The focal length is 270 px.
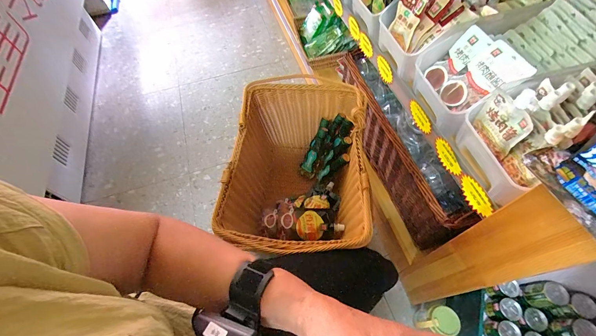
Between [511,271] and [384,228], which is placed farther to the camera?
[384,228]

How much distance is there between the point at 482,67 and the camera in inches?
21.07

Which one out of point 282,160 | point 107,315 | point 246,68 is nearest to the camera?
point 107,315

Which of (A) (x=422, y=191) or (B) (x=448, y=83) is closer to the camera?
(B) (x=448, y=83)

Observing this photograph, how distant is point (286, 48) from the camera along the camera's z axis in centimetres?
151.1

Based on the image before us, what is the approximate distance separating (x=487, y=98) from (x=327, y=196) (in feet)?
1.509

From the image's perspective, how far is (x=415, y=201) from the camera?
761 mm

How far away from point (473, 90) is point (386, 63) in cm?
24.7

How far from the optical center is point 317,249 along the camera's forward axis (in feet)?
1.732

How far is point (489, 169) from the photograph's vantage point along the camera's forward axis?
478 mm

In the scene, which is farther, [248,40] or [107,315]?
[248,40]

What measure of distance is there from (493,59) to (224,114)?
1142mm

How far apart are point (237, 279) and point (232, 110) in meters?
1.209

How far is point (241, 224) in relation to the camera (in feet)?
2.222

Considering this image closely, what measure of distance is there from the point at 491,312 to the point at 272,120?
785mm

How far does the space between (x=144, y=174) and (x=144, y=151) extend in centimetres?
12.1

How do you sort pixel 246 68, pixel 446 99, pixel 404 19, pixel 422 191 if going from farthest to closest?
1. pixel 246 68
2. pixel 422 191
3. pixel 404 19
4. pixel 446 99

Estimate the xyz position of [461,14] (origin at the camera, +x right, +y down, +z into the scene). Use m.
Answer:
(0.364, -0.342, 0.598)

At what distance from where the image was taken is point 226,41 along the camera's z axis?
5.185ft

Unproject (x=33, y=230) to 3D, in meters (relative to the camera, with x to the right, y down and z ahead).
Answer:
(-0.177, 0.042, 0.180)

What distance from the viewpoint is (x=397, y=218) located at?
89.8 centimetres

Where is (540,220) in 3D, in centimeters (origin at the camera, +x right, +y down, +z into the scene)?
(33.2, 7.2, 36.8)

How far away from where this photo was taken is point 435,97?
59.1 cm
